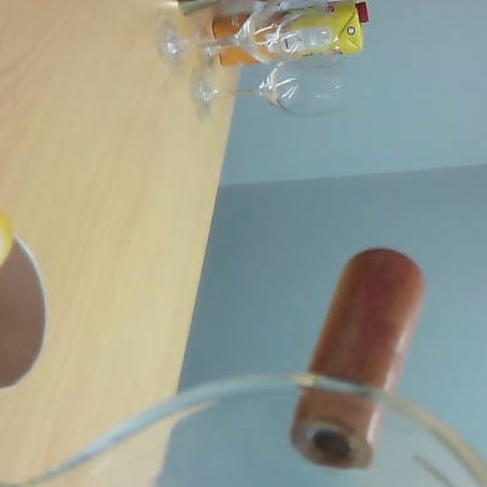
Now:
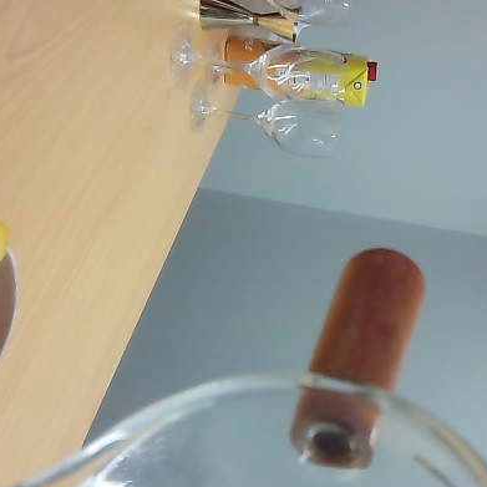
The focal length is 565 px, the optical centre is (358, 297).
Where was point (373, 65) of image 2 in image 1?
[361, 6]
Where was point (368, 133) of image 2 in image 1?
[382, 85]
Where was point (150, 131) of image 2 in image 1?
[156, 126]
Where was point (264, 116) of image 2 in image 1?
[265, 85]
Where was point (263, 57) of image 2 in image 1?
[247, 24]
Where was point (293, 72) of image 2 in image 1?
[282, 34]
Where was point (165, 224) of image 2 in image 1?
[195, 215]
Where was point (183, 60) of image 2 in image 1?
[172, 49]
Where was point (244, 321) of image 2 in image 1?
[305, 301]
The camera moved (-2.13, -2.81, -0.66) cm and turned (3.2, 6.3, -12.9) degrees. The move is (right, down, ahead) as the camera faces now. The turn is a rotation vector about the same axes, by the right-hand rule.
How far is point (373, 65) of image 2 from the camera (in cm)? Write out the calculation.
Same point in image 1: (361, 6)
Lens distortion: small
Corrected for the turn = (361, 6) rotated by (-3.2, -6.3, 12.9) degrees = (360, 46)
Disparity in y = 46 − 65 = -19 px
Pixels from centre = 46 − 297 = -251 px
Depth = (focal length × move down − pixels from centre × move ahead) / disparity = (565 × (-2.81) − (-251) × (-0.66)) / (-19) = (-1587.65 − 165.66) / (-19) = -1753.31 / (-19) = 92.3 cm
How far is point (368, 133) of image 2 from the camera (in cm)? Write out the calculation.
Same point in image 1: (382, 85)
Lens distortion: small
Corrected for the turn = (382, 85) rotated by (-3.2, -6.3, 12.9) degrees = (363, 124)
Disparity in y = 124 − 133 = -9 px, too small to triangulate
Estimated depth ≈ 208.7 cm
